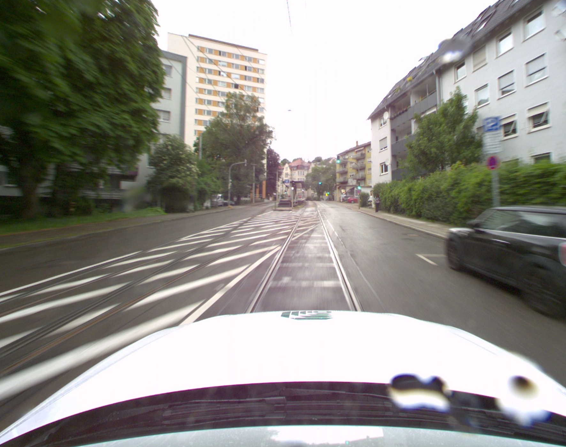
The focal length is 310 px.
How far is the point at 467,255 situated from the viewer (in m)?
5.91

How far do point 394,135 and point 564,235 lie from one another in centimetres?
3076

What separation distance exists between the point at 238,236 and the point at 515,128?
18.5 meters

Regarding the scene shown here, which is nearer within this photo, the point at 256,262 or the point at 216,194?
the point at 256,262

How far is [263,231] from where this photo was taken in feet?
44.0

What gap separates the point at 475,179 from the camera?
11.9m

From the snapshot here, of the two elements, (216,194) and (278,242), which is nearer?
(278,242)

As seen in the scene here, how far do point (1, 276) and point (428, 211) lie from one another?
57.2 feet

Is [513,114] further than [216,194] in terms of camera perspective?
No

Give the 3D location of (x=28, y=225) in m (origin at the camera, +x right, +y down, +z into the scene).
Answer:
(-12.58, 0.03, 16.33)

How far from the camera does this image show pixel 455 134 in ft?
62.9

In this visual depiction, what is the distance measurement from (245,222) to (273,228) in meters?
4.43

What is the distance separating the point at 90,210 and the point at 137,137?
8746mm

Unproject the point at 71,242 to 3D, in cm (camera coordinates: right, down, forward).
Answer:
(-767, 62, 1196)

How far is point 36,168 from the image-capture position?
60.9ft

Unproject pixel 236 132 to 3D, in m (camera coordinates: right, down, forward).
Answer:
(-7.50, -14.74, 50.10)

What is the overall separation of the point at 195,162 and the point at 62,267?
2988cm

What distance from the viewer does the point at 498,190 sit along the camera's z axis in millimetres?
10399

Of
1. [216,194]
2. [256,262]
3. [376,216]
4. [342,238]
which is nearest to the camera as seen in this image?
[256,262]

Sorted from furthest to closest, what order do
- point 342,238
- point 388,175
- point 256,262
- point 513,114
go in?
1. point 388,175
2. point 513,114
3. point 342,238
4. point 256,262

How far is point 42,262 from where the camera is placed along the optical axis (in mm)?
8070

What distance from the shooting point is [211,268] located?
22.4 feet

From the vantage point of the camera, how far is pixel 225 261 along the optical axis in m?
7.46
